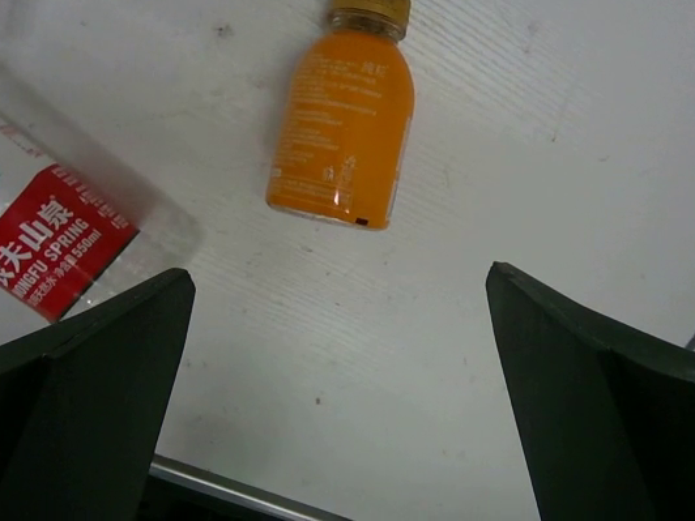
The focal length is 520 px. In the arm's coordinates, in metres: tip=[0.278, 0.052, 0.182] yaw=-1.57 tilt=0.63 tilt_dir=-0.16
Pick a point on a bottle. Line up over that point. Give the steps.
Bottle: at (335, 171)
Spot straight below the gripper: (324, 209)
Error right in the image ≈ 0.005 m
Error up in the image ≈ 0.016 m
Image right, in the arm's axes = (cos(yaw), sin(yaw)) = (cos(-1.57), sin(-1.57)) = (0.001, -1.000)
Image up, in the arm's axes = (-sin(yaw), cos(yaw)) = (1.000, 0.001)
Move = error right × image right + error up × image up = 0.005 × (0.001, -1.000) + 0.016 × (1.000, 0.001) = (0.016, -0.005) m
Target = tip + move = (0.278, 0.052) + (0.016, -0.005) = (0.294, 0.047) m
Length of the move = √(0.016² + (-0.005)²) = 0.017 m
Lined up to begin with (within 0.02 m)? 0.017 < 0.02, so yes
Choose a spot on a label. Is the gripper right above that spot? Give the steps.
Label: at (18, 217)
Spot straight below the gripper: (324, 209)
Error right in the image ≈ -0.136 m
Error up in the image ≈ -0.002 m
Image right, in the arm's axes = (cos(yaw), sin(yaw)) = (cos(-1.57), sin(-1.57)) = (0.001, -1.000)
Image up, in the arm's axes = (-sin(yaw), cos(yaw)) = (1.000, 0.001)
Move = error right × image right + error up × image up = -0.136 × (0.001, -1.000) + (-0.002) × (1.000, 0.001) = (-0.002, 0.136) m
Target = tip + move = (0.278, 0.052) + (-0.002, 0.136) = (0.276, 0.188) m
Length of the move = √((-0.002)² + 0.136²) = 0.136 m
Lined up (within 0.02 m)? 0.136 ≥ 0.02, so no
